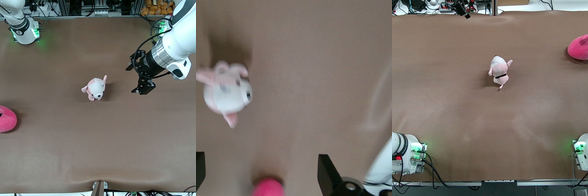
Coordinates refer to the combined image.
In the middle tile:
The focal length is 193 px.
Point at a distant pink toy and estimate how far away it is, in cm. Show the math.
Location: (269, 195)
Edge pixels: (252, 193), (284, 193)
Size in the image = 284 - 252 = 32 px
Physical size ~ 13.8 cm
Distance from the camera = focal length * physical size / size in the image = 193 * 13.8 / 32 = 83.2 cm
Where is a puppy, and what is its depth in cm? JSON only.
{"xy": [225, 91], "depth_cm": 45.8}
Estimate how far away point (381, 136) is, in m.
0.670
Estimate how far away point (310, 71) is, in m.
0.552
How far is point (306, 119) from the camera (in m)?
0.647
